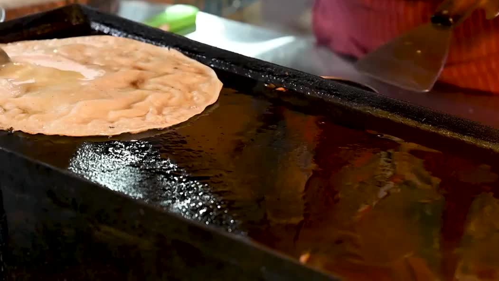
Operator: Before I do anything, I need to know how wide the green plastic object is.
A. 0.9 in
B. 1.7 in
C. 3.2 in
D. 0.5 in
Robot: B.
Operator: Let me know the depth of the crepe on griddle.
A. 18.5 in
B. 179.8 in
C. 39.5 in
D. 84.3 in
Robot: C.
Operator: So how far is the wooden spatula handle @ 461,0 from the crepe on griddle @ 76,86?
A. 3.8 in
B. 18.8 in
C. 6.5 in
D. 11.0 in
Robot: B.
Operator: For this photo, is the spatula blade or the green plastic object closer to the camera?
A. the spatula blade
B. the green plastic object
Robot: A.
Operator: Please tell me the depth of the wooden spatula handle @ 461,0 as seen from the camera.
A. 146.8 in
B. 79.8 in
C. 43.4 in
Robot: C.
